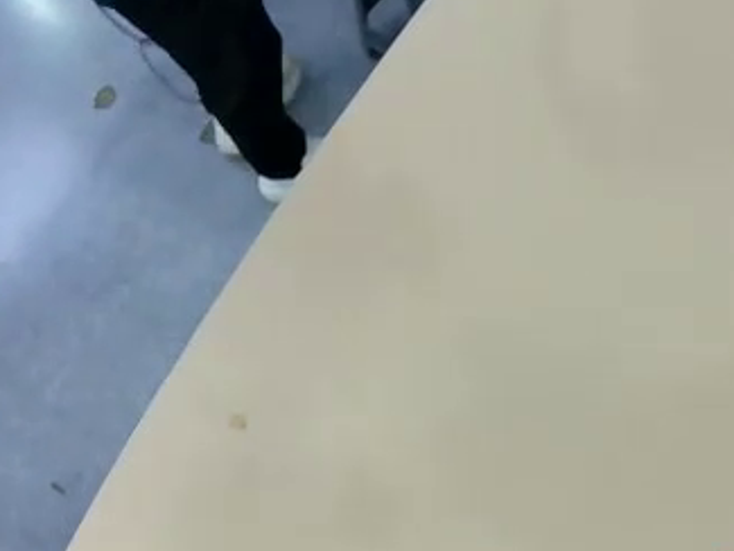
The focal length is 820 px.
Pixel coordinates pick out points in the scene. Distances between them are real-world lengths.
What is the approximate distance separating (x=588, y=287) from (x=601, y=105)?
218 mm

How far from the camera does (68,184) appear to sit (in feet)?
7.317

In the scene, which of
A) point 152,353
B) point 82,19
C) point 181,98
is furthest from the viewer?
point 82,19

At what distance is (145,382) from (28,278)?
0.529 meters

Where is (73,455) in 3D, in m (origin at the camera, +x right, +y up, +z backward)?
(-0.725, -0.420, -1.887)

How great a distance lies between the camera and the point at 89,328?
2016 millimetres

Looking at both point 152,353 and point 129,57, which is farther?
point 129,57

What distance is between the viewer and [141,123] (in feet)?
7.345

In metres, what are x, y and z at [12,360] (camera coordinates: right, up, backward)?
(-0.952, -0.205, -2.049)

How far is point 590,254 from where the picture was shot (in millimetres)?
792

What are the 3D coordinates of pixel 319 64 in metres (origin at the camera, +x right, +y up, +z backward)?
(-0.135, 0.567, -2.159)

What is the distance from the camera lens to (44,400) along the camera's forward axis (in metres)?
1.972

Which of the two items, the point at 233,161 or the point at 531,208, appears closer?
the point at 531,208

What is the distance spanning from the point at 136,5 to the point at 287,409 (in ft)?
2.533

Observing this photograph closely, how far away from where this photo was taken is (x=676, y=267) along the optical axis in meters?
0.764

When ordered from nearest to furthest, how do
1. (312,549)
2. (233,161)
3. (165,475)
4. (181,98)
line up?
(312,549) < (165,475) < (233,161) < (181,98)

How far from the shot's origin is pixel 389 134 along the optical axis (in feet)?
2.988

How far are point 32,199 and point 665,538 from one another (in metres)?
2.061

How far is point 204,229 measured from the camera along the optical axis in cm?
203.1

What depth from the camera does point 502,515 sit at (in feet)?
2.342

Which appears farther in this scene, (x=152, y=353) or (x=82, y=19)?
(x=82, y=19)

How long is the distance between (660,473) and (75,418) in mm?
1591

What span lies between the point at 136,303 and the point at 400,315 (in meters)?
1.332
